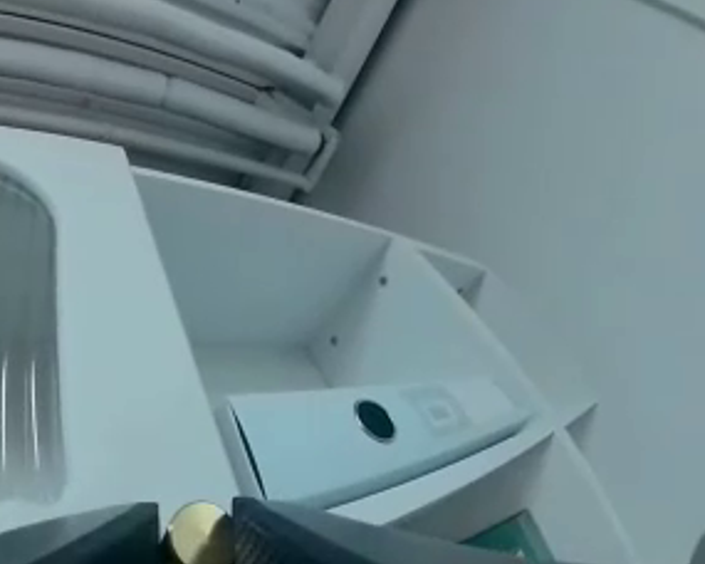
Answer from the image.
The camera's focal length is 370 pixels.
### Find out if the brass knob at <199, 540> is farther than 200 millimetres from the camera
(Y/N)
N

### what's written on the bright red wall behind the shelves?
the wall isn't red, it's a pale grey-blue, and there's no writing to be seen on it.

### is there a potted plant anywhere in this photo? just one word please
no

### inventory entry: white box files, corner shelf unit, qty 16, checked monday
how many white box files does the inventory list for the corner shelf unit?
the inventory lists 16 white box files.

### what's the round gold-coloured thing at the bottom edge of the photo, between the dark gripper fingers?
a brass-coloured knob

